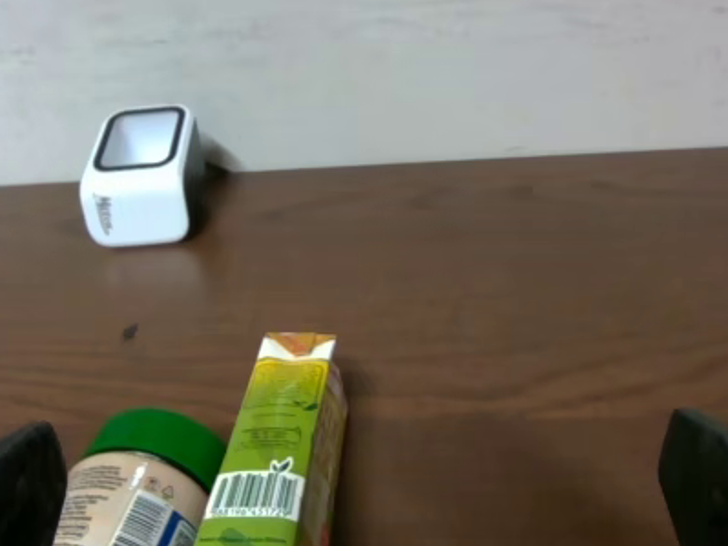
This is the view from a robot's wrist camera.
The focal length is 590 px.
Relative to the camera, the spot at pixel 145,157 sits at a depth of 19 inches.
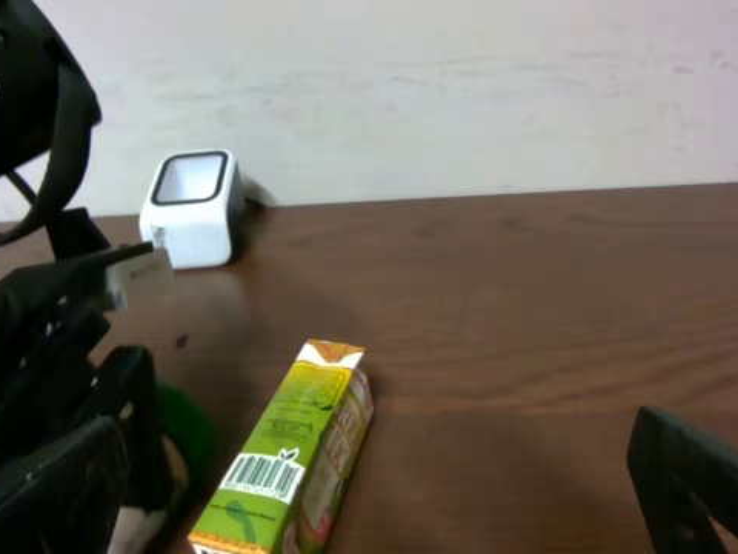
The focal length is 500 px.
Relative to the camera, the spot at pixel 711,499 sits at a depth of 3 inches.
